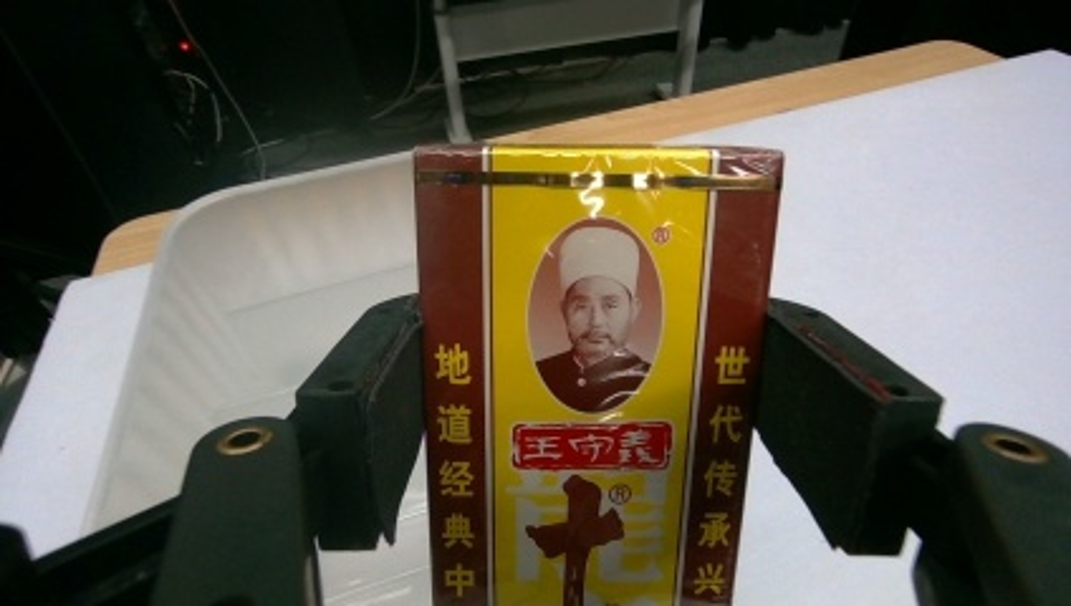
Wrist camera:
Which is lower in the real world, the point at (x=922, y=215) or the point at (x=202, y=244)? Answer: The point at (x=922, y=215) is lower.
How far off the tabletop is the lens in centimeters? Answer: It's 21.7cm up.
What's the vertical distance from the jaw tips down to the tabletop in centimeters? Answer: The drop is 12.9cm.
